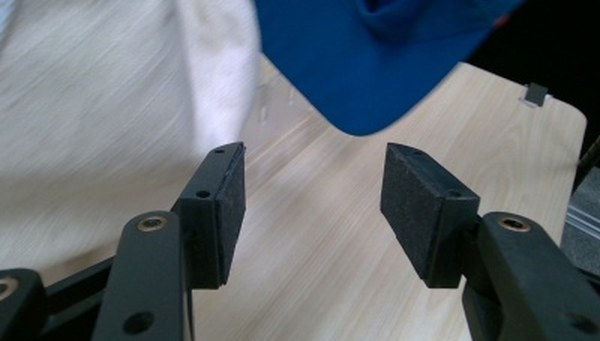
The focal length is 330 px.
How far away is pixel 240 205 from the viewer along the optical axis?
0.104 metres

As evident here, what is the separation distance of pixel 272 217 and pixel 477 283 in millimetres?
191

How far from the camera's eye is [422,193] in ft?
0.277

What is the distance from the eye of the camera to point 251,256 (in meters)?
0.231

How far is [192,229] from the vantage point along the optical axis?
3.09 inches

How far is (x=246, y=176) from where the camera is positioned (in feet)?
0.910

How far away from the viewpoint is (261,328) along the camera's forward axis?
202 millimetres

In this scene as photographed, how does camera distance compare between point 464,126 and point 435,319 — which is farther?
point 464,126

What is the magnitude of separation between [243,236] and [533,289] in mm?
205

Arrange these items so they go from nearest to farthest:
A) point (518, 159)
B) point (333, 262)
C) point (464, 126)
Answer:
1. point (333, 262)
2. point (518, 159)
3. point (464, 126)

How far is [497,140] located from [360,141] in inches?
5.87

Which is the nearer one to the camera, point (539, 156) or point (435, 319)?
point (435, 319)

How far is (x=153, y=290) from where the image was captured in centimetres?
5.4

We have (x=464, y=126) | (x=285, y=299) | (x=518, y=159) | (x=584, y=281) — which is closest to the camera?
(x=584, y=281)

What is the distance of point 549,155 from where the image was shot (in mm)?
334

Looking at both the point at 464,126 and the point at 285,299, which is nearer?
the point at 285,299

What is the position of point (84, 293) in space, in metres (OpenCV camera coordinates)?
(-0.046, 0.026, 0.067)

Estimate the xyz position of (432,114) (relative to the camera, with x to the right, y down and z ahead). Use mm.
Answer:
(145, -61, 359)

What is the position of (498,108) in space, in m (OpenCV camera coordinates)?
(0.230, -0.071, 0.379)

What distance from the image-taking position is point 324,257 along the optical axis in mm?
237

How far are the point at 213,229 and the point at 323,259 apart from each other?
169 mm

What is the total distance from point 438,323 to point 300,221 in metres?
0.116

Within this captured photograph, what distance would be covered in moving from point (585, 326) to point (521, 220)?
2.8 centimetres
